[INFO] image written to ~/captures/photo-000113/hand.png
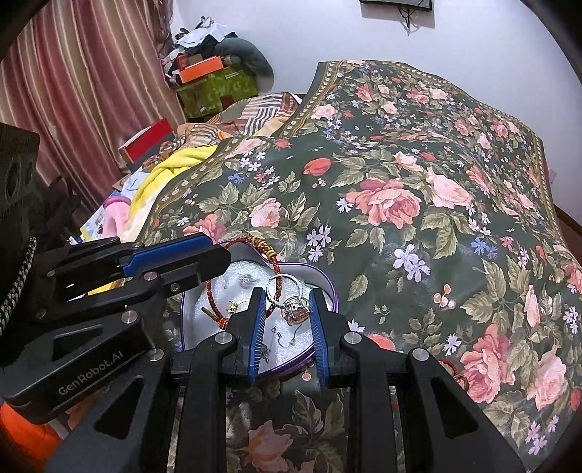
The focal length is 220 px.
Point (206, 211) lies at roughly twenty-two centimetres from the camera.
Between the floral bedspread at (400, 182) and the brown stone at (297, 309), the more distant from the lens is the floral bedspread.
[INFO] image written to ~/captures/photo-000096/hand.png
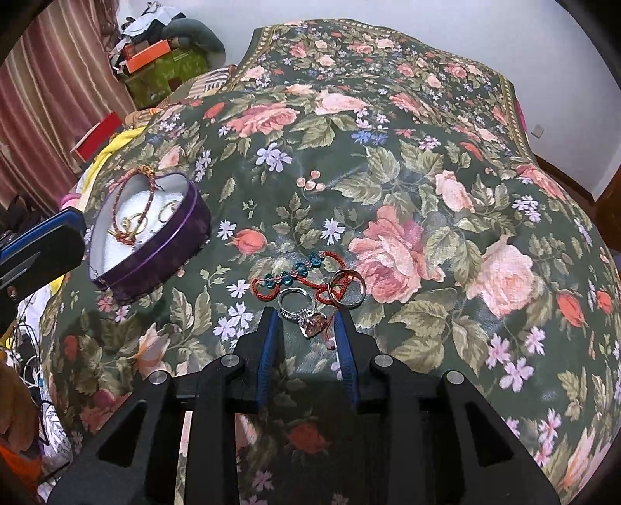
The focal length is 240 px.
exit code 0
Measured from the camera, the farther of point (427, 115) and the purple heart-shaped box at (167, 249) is point (427, 115).
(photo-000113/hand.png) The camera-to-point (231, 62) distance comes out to one hundred ten centimetres.
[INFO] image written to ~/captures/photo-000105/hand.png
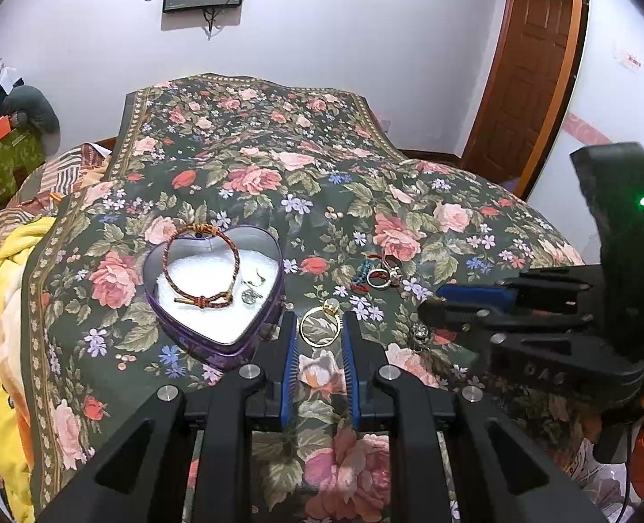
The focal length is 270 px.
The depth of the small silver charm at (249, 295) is seventeen centimetres.
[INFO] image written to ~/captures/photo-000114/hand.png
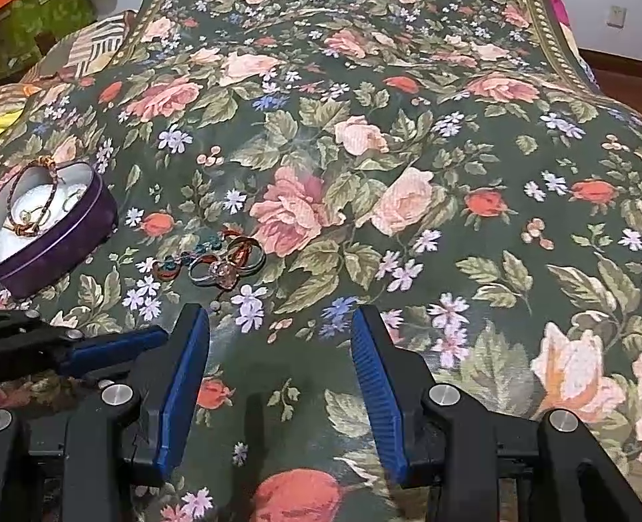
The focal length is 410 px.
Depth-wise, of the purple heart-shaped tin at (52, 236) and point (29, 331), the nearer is point (29, 331).
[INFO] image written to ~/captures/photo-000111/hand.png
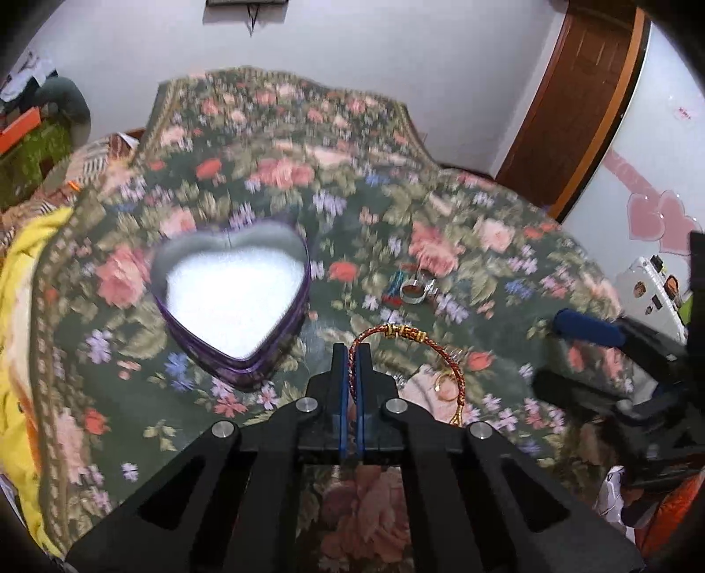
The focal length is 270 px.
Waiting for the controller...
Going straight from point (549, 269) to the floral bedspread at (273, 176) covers twenty-six centimetres.
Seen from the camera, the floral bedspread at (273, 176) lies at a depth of twenty-three centimetres.
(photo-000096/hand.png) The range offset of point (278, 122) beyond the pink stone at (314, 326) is five centimetres.
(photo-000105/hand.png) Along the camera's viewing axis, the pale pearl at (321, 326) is nineteen centimetres out.
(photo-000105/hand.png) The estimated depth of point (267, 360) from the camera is nine centimetres.
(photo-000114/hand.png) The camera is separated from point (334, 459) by twelve centimetres.
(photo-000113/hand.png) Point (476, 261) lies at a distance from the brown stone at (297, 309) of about fourteen centimetres.
